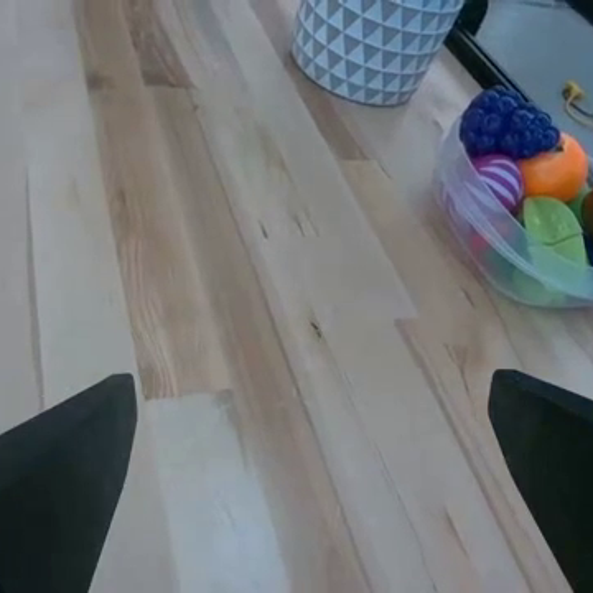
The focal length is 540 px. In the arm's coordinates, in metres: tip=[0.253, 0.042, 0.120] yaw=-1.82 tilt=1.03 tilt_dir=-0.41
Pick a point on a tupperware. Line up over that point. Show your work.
Tupperware: pixel (559, 270)
Where the gripper would land: (197, 548)
Offset right in the image: about 0.202 m
Offset up in the image: about 0.161 m
Image right, in the arm's axes = (cos(yaw), sin(yaw)) = (cos(-1.82), sin(-1.82)) = (-0.247, -0.969)
Image up, in the arm's axes = (-sin(yaw), cos(yaw)) = (0.969, -0.247)
Move = offset right * image right + offset up * image up = 0.202 * (-0.247, -0.969) + 0.161 * (0.969, -0.247) = (0.106, -0.236) m
Goal = tip + move = (0.253, 0.042) + (0.106, -0.236) = (0.359, -0.194) m
Distance to move = sqrt(0.106^2 + (-0.236)^2) = 0.259 m
Lined up already (within 0.02 m)? 0.259 >= 0.02, so no
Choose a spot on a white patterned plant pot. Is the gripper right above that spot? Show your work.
White patterned plant pot: pixel (376, 40)
Where the gripper would land: (197, 548)
Offset right in the image: about 0.105 m
Offset up in the image: about 0.371 m
Image right, in the arm's axes = (cos(yaw), sin(yaw)) = (cos(-1.82), sin(-1.82)) = (-0.247, -0.969)
Image up, in the arm's axes = (-sin(yaw), cos(yaw)) = (0.969, -0.247)
Move = offset right * image right + offset up * image up = 0.105 * (-0.247, -0.969) + 0.371 * (0.969, -0.247) = (0.334, -0.193) m
Goal = tip + move = (0.253, 0.042) + (0.334, -0.193) = (0.587, -0.151) m
Distance to move = sqrt(0.334^2 + (-0.193)^2) = 0.386 m
Lined up (within 0.02 m)? 0.386 >= 0.02, so no
